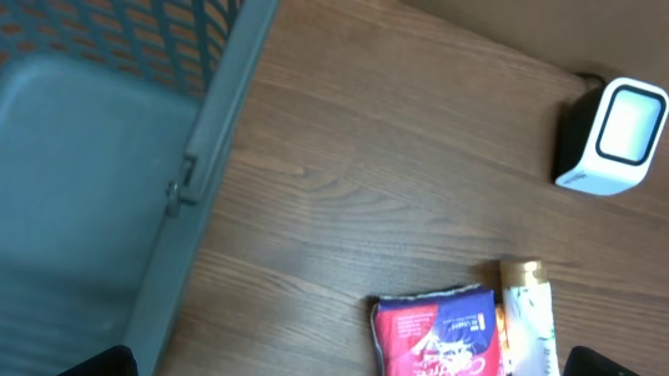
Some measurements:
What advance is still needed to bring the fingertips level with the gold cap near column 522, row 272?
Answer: Around 30.3 cm to go.
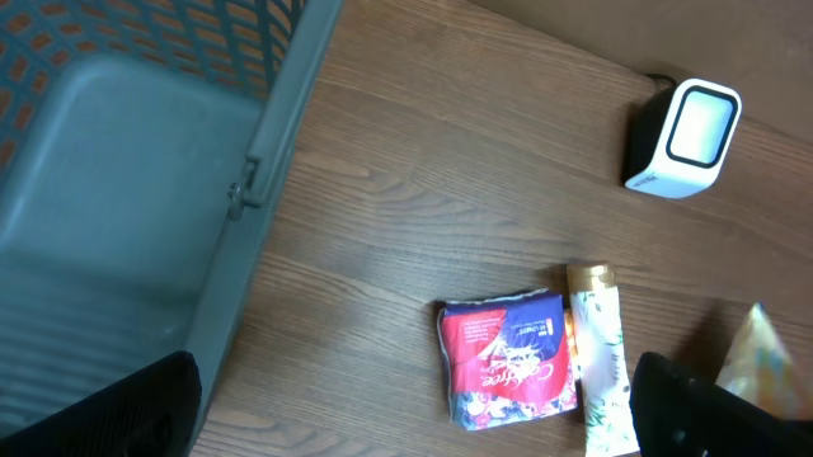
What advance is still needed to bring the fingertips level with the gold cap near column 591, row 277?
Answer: Around 30.3 cm to go.
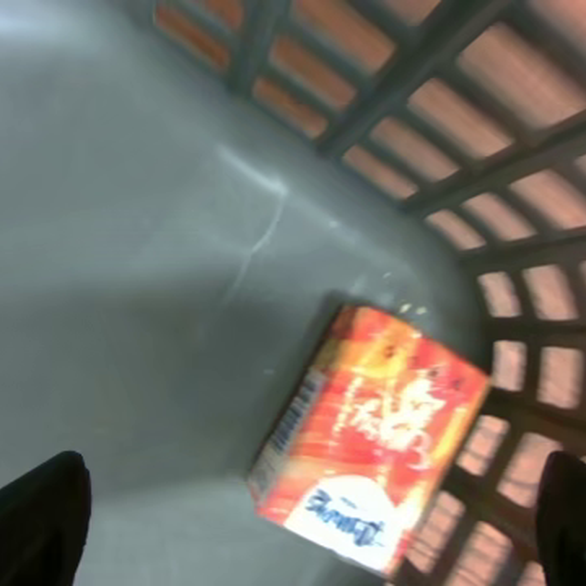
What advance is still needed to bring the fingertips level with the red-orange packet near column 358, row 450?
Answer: Around 6.0 cm to go.
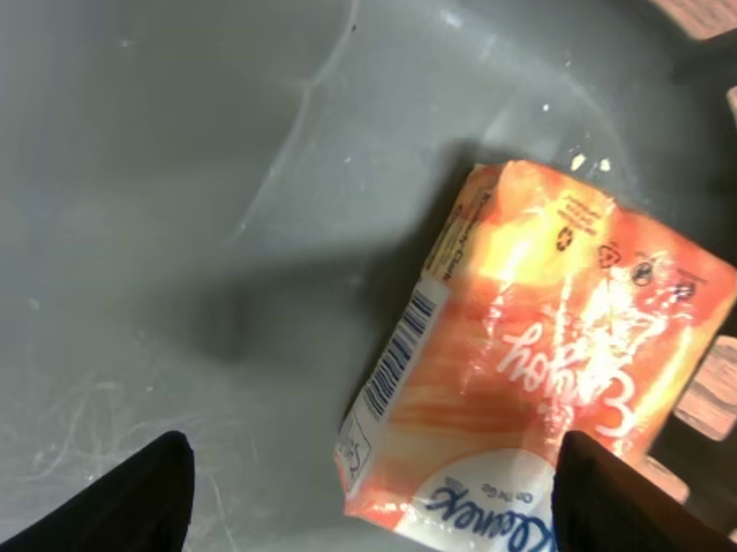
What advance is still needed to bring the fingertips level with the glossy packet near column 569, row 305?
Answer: Around 1.0 cm to go.
